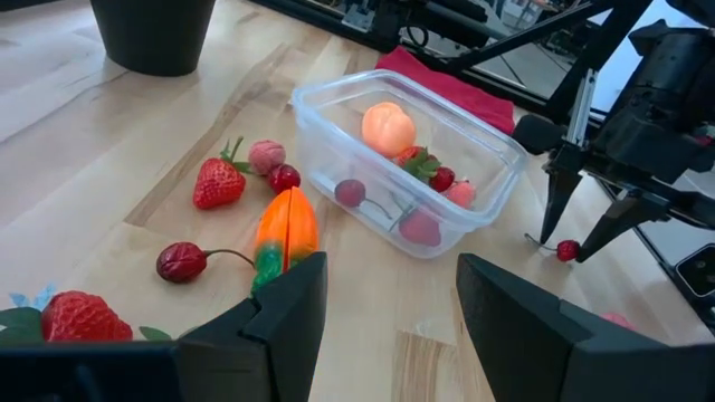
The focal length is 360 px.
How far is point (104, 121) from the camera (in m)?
0.28
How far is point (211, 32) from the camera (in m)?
0.47
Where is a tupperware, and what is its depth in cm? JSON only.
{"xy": [491, 151], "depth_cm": 35.5}
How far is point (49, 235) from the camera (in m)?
0.20
